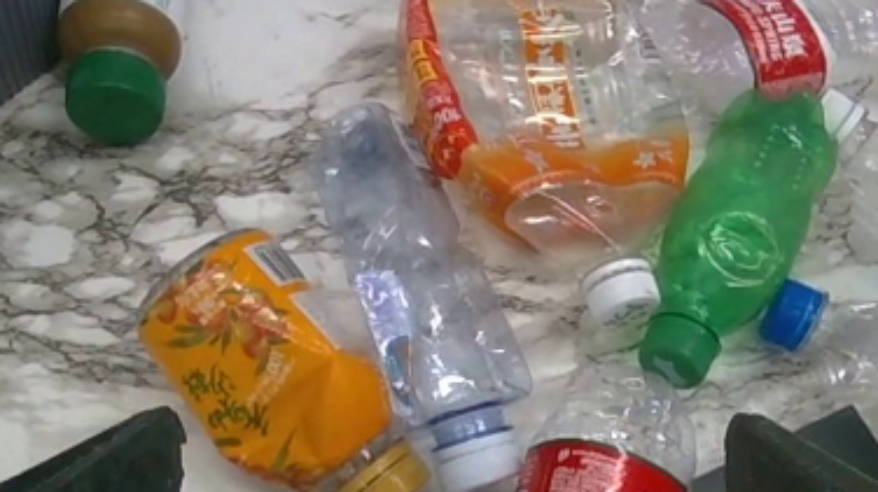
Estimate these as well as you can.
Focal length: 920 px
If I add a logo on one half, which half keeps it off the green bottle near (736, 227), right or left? left
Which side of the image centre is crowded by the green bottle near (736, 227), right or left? right
